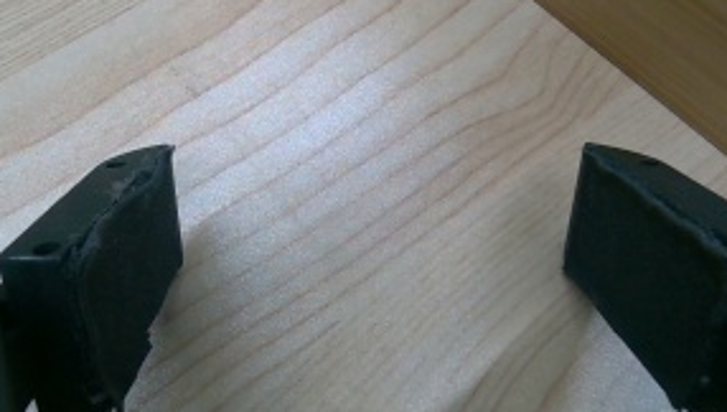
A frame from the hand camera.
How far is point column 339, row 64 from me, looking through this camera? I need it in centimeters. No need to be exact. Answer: 12 cm.
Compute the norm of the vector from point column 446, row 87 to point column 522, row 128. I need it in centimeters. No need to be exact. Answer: 2 cm.
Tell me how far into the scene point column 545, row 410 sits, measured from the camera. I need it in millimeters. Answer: 93 mm.
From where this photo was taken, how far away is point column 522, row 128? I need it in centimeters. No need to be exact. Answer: 12 cm.
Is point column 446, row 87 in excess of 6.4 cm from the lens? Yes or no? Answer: Yes.
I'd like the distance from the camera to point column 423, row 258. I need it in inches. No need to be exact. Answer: 4 in.
